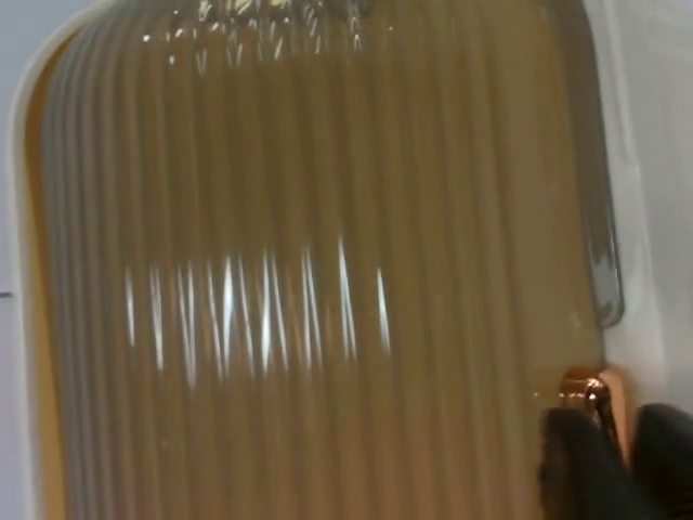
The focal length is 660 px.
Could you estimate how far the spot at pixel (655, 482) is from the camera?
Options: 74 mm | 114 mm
114 mm
